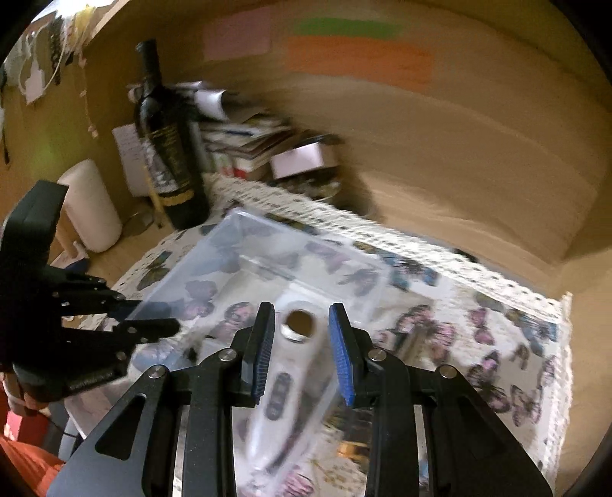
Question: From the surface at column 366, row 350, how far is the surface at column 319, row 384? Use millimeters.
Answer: Somewhere around 135 millimeters.

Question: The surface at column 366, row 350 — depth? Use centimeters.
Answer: It's 8.1 centimeters away.

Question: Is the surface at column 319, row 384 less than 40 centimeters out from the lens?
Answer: Yep.

